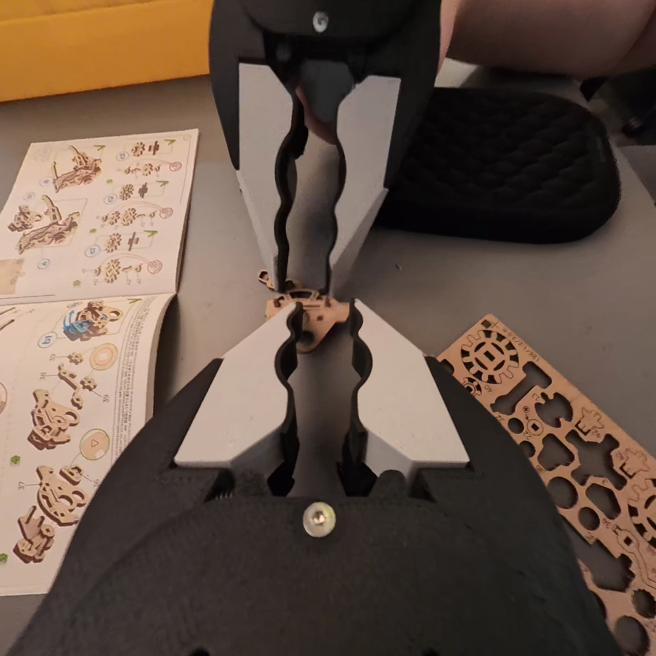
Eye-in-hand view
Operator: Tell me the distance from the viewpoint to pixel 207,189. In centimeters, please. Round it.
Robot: approx. 21 centimeters
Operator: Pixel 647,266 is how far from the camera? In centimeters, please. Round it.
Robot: approx. 17 centimeters
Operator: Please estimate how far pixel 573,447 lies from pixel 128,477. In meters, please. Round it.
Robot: approx. 0.18 meters
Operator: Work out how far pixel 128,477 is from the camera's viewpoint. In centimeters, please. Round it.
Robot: approx. 6 centimeters
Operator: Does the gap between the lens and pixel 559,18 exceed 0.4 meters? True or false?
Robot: false
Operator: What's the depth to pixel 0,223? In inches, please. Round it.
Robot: approx. 8 inches
